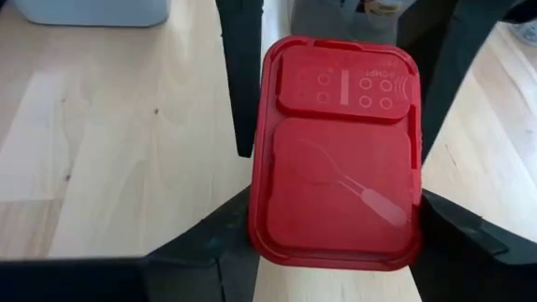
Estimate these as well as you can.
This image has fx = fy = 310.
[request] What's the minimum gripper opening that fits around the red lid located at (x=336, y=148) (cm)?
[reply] About 4.5 cm
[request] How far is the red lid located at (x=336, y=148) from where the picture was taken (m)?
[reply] About 0.080 m
